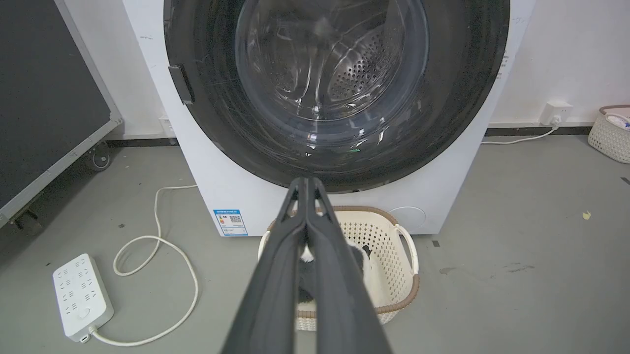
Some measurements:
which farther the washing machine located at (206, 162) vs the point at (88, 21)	point at (88, 21)
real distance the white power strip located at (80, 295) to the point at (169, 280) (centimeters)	21.0
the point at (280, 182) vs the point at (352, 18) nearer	point at (352, 18)
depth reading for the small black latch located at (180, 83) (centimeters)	36.2
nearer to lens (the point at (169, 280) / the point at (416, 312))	point at (416, 312)
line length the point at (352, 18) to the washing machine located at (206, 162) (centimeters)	38.8
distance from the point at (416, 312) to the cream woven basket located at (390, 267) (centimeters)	11.5
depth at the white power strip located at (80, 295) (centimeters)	56.7
